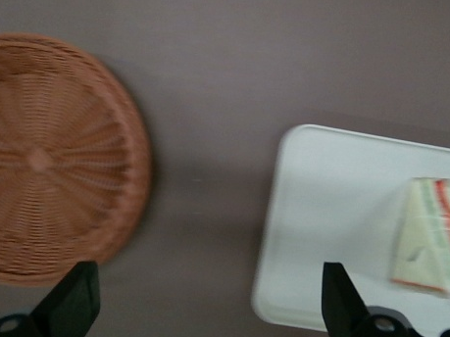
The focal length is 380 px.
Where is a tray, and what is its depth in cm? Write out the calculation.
Location: (317, 228)
Endpoints: (398, 310), (427, 145)
Apparent size = √((427 − 398)² + (310 − 145)²) = 168 px
Actual size ≈ 22.1 cm
Distance from the camera = focal length × actual size / apparent size = 380 × 22.1 / 168 = 50.0 cm
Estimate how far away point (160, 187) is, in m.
0.49
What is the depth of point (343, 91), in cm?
47.4
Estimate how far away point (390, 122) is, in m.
0.48
